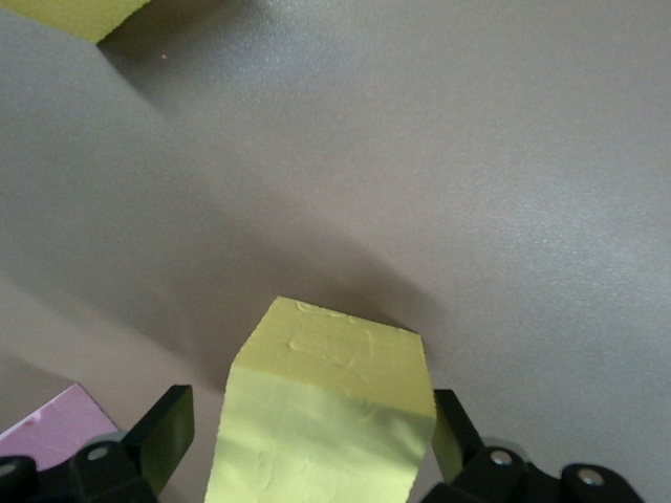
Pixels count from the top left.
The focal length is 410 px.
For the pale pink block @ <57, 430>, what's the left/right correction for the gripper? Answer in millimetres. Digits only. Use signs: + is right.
-115
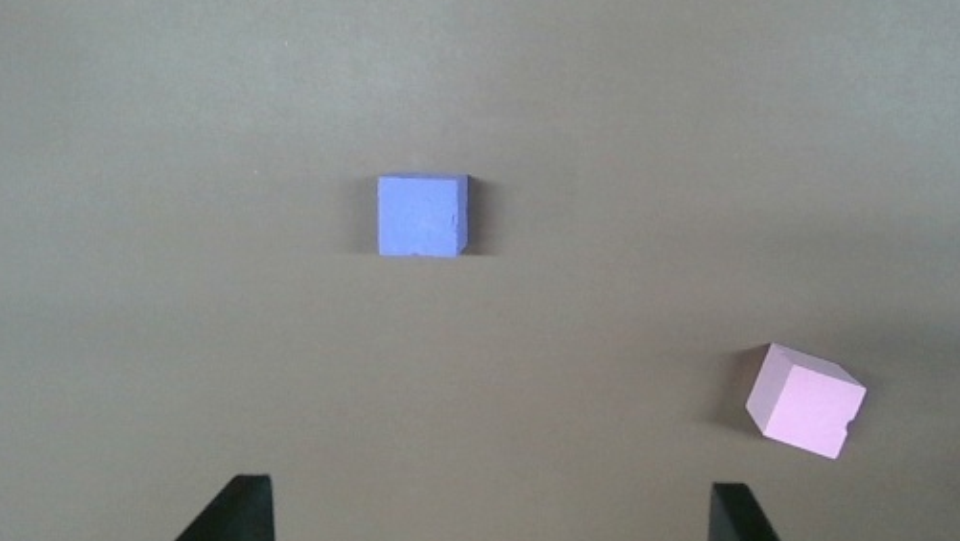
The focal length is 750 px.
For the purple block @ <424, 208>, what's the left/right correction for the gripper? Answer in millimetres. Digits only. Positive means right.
-75
